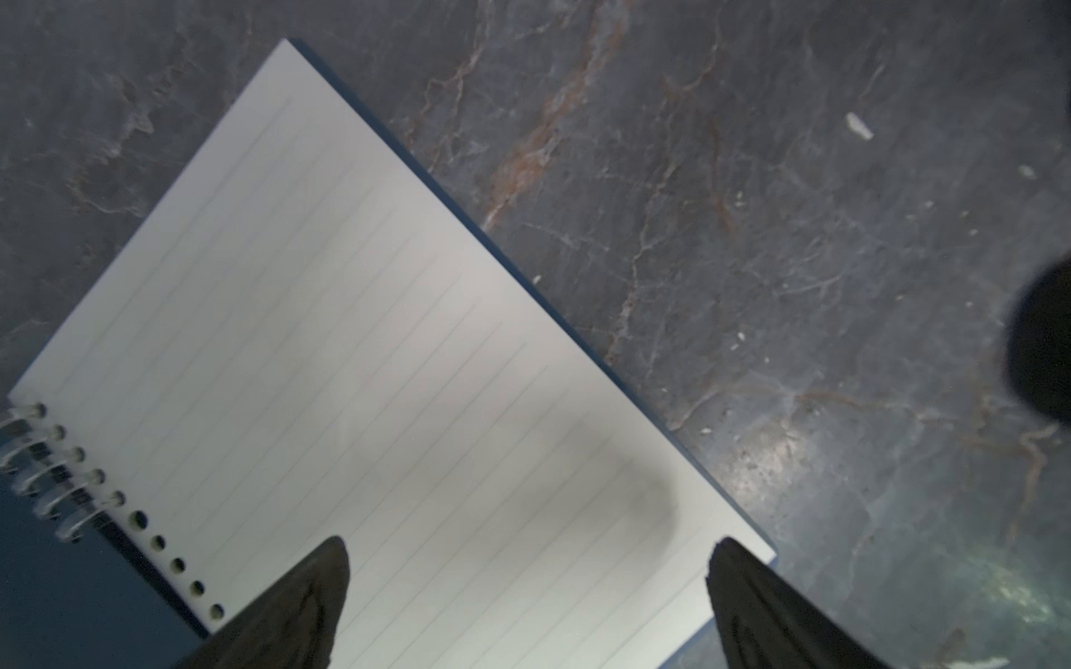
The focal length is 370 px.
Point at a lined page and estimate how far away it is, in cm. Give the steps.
Pixel: (376, 360)
Edges: (199, 620), (533, 295)
Span in pixels = √((533 - 199)² + (620 - 295)²) = 466 px
Actual span ≈ 15.3 cm
Depth = focal length · actual span / span in pixels = 370 · 15.3 / 466 = 12.1 cm
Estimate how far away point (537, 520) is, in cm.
11.6
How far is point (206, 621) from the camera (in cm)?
12.7
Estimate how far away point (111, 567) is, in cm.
12.6
